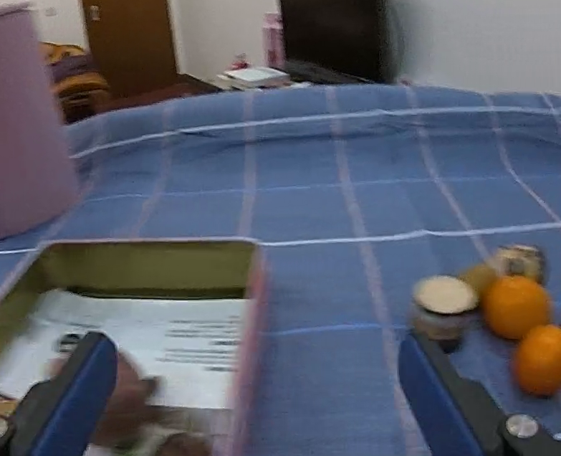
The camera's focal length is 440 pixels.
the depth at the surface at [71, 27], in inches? Roughly 138.2 in from the viewpoint.
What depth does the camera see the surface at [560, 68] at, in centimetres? Close to 104.7 cm.
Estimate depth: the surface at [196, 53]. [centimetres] Looks like 381.8 cm.
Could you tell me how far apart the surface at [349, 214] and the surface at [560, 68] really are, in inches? About 44.9 in.
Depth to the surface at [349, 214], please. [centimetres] Somewhere near 35.5 cm.
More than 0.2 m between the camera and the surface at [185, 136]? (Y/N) Y.
